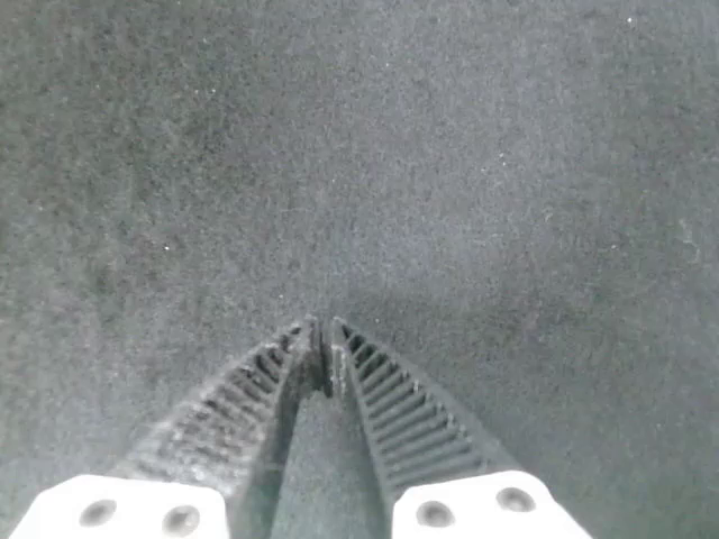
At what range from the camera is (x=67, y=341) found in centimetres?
14.9

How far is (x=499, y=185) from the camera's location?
16.0 centimetres

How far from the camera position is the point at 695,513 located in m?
0.149

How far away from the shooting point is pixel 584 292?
157 millimetres

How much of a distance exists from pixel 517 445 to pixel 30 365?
143 millimetres

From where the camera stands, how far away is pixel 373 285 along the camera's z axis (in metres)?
0.156

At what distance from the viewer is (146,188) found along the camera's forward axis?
156mm

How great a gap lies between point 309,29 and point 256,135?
3.6 centimetres

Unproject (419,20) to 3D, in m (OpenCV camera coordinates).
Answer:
(0.021, -0.075, 0.158)

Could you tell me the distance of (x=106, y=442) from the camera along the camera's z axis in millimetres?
147

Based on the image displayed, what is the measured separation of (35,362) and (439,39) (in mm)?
154

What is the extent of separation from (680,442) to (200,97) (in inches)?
6.97

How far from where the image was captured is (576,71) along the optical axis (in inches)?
6.30

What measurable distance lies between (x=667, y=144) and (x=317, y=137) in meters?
0.109

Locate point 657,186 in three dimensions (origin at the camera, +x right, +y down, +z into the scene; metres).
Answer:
(0.095, -0.023, 0.159)

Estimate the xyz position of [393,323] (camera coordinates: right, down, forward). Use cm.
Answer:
(1.2, 1.9, 15.6)

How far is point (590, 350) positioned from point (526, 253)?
1.36 inches

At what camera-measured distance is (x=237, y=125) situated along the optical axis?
157mm
